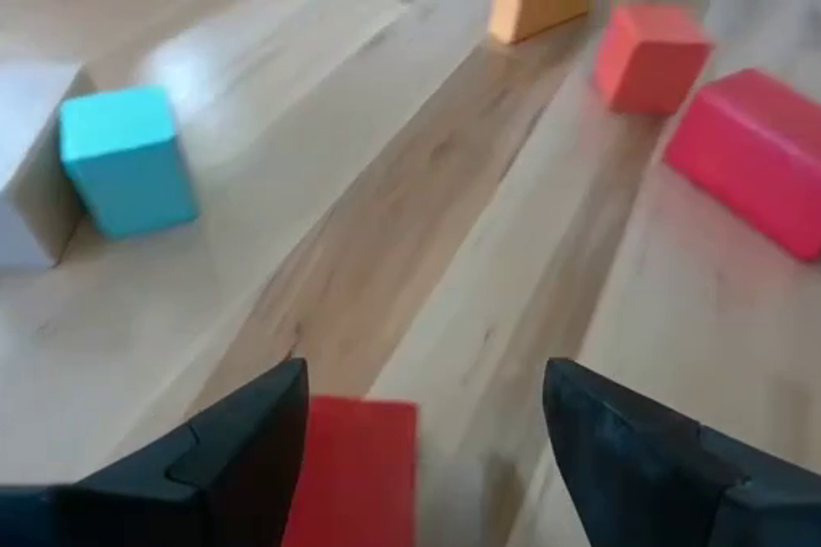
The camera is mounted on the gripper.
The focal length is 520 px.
After mirroring the image left-to-right, on which side of the gripper, right or left, would the red block near <779, 158> sit?
a) left
b) right
Answer:
a
Which of the red block near <779, 158> or the small orange cube near <655, 47> would a right-to-left scan of the image pass over second?
a) the small orange cube
b) the red block
Answer:
a
Which direction, left or right, do you sweep the small orange cube near <655, 47> to get it closer to the gripper, as the camera sees it?
a) left
b) right
Answer:
a
